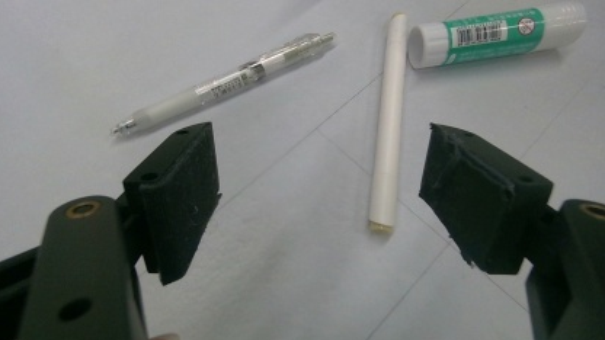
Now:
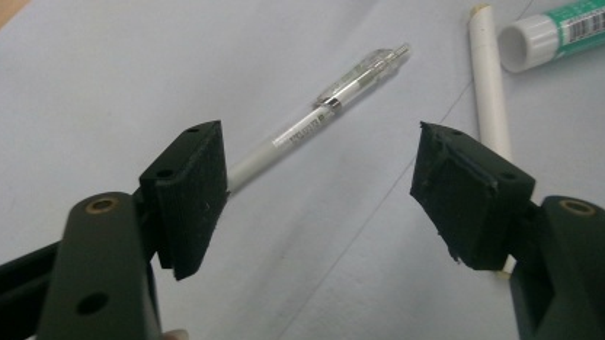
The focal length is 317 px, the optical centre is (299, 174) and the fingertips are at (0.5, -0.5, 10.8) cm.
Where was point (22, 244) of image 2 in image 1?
out of view
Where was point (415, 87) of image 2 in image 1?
[334, 70]
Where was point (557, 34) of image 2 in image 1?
[447, 36]
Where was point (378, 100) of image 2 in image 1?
[300, 75]
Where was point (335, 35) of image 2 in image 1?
[276, 20]
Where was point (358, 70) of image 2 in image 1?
[286, 46]
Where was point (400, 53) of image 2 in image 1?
[326, 39]
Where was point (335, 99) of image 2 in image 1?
[260, 65]
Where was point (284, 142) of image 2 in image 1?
[205, 92]
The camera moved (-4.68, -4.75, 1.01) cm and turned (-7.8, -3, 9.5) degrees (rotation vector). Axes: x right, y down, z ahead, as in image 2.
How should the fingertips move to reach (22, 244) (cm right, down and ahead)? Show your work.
In image 1: out of view, so can't triangulate
Depth by eye ≈ 18.4 cm
Right of the camera ≈ -16.3 cm
Down from the camera ≈ 4.1 cm
From the fingertips = (right, down, depth) - fingertips = (-16.3, 4.1, 18.4) - (0.5, -0.5, 10.8) = (-16.8, 4.6, 7.6) cm
Between the fingers? no
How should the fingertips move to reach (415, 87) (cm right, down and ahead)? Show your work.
In image 1: (334, 70)
Lens distortion: small
With the camera's turn undone = (334, 70) rotated by (7.8, 3, -9.5) degrees = (331, 13)
Parallax in x = 331 - 415 = -84 px
Pixels from centre = 331 - 299 = 32 px
Depth = (focal length × move right - pixels from centre × move ahead) / parallax = (317 × (-4.68) - 32 × 1.01) / (-84) = (-1483.56 - 32.32) / (-84) = -1515.88 / (-84) = 18.0 cm
Right of the camera = (x - centre x) × depth / focal length = (415 - 299) × 18.0 / 317 = 6.6 cm
Down from the camera = (y - centre y) × depth / focal length = (87 - 174) × 18.0 / 317 = -4.9 cm
From the fingertips = (right, down, depth) - fingertips = (6.6, -4.9, 18.0) - (0.5, -0.5, 10.8) = (6.1, -4.4, 7.2) cm
Between the fingers? no
